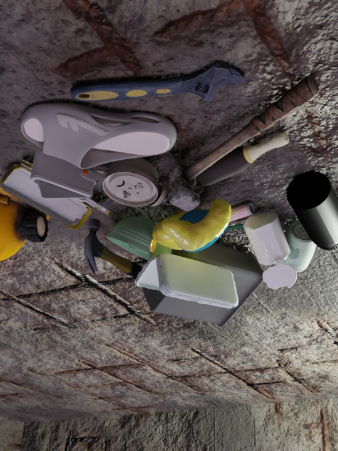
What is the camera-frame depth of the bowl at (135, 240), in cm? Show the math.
Edges: (115, 224), (171, 252)
True span across the view ≈ 13.6 cm
Span in the image = √((171 - 115)² + (252 - 224)²) = 63 px
Focal length ≈ 570 px
Distance = focal length × true span / span in the image = 570 × 13.6 / 63 = 123.0 cm
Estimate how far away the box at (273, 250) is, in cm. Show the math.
Edges: (259, 212), (287, 287)
True span across the view ≈ 17.2 cm
Span in the image = √((287 - 259)² + (287 - 212)²) = 80 px
Distance = focal length × true span / span in the image = 570 × 17.2 / 80 = 122.5 cm
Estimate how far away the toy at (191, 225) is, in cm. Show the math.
Edges: (149, 244), (230, 217)
True span across the view ≈ 16.6 cm
Span in the image = √((230 - 149)² + (244 - 217)²) = 85 px
Distance = focal length × true span / span in the image = 570 × 16.6 / 85 = 111.3 cm
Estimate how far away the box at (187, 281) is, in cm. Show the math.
Edges: (139, 273), (238, 300)
True span across the view ≈ 21.9 cm
Span in the image = √((238 - 139)² + (300 - 273)²) = 103 px
Distance = focal length × true span / span in the image = 570 × 21.9 / 103 = 121.2 cm
